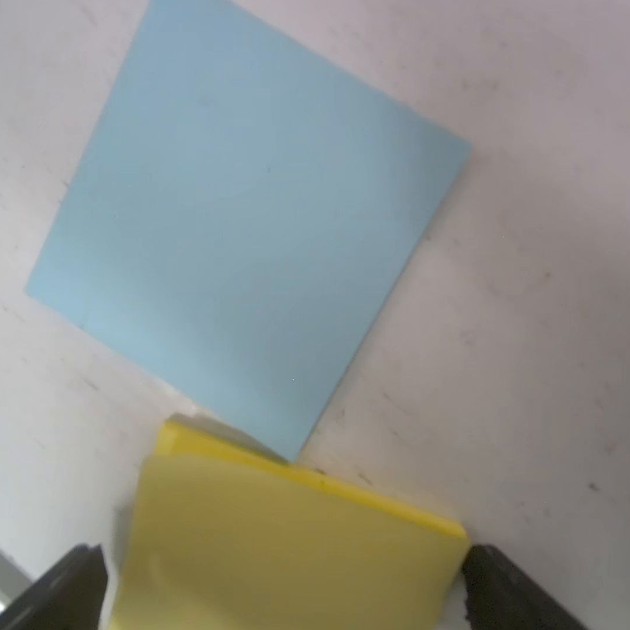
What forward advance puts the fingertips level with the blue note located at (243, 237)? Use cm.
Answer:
2.4cm.
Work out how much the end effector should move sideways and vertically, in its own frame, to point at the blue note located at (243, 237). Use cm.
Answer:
Left: 0.7cm and up: 6.9cm.
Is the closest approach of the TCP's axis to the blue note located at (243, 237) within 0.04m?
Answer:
No.
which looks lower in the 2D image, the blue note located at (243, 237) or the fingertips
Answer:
The fingertips.
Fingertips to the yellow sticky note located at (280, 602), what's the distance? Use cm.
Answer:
0.7cm.
